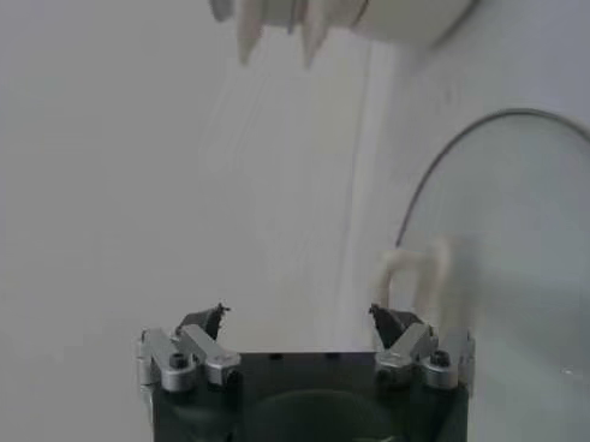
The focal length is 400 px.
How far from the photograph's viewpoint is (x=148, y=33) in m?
0.612

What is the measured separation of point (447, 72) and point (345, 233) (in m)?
0.326

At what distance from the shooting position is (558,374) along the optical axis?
0.205 metres

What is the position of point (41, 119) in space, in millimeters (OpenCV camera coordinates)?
(-389, -156, 585)

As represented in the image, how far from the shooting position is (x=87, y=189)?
1.964 feet

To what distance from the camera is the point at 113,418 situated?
618 millimetres

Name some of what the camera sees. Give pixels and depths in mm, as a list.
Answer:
- cover (540, 276): 226 mm

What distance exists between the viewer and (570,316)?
0.203 m

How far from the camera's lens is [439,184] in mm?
355

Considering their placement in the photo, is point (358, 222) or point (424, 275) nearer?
point (424, 275)

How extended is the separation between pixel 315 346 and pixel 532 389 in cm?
47.9

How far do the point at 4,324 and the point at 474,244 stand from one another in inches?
25.98

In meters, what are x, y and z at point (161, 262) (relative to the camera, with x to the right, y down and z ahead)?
(-0.214, 0.066, 0.624)

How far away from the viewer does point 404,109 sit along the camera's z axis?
483 mm

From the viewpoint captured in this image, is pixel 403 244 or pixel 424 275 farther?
pixel 403 244

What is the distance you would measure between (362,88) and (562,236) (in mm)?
504

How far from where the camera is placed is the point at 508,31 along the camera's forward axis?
0.292m

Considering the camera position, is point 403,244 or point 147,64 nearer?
point 403,244
